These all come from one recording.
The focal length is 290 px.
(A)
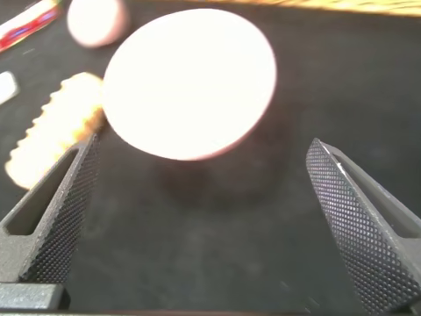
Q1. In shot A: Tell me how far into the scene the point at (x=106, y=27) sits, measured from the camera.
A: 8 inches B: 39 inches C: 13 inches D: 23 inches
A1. C

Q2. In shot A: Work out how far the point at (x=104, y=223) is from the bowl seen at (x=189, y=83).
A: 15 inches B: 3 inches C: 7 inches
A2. C

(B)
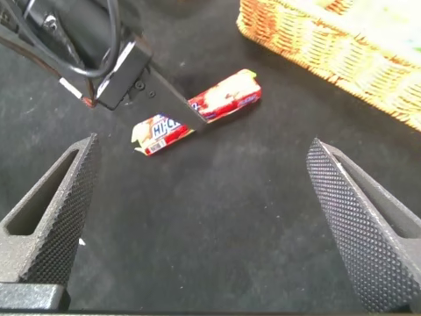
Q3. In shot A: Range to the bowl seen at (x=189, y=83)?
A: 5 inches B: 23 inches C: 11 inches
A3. C

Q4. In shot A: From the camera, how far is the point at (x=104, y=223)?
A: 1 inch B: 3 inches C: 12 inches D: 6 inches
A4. C

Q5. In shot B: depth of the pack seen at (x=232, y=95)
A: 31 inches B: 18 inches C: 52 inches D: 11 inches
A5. D

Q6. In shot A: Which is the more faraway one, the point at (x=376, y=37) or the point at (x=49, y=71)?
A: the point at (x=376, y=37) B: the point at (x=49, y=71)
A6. B

